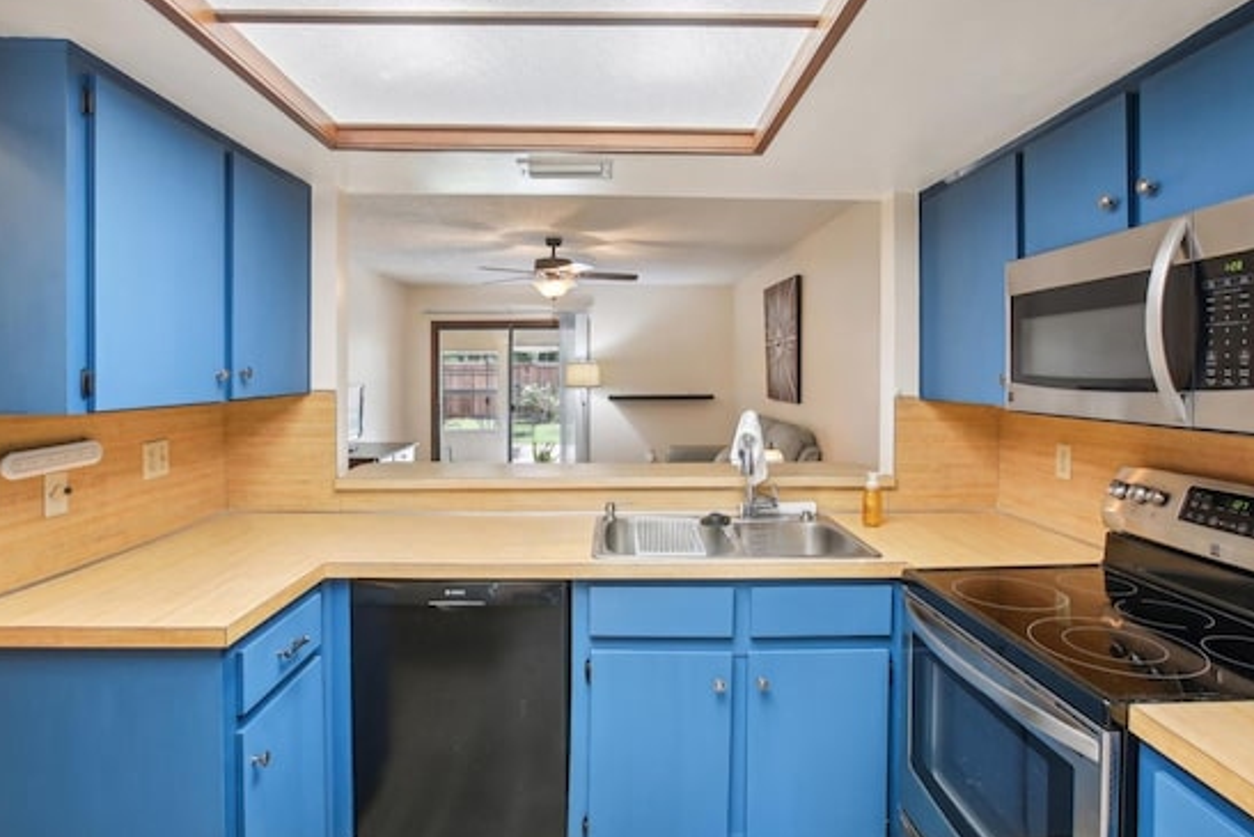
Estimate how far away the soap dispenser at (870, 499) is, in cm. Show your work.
Edges: (872, 471), (872, 527)
Real size ≈ 18.4 cm
Size in the image = 527 − 471 = 56 px
Focal length ≈ 650 px
Distance = focal length × real size / size in the image = 650 × 18.4 / 56 = 213.6 cm
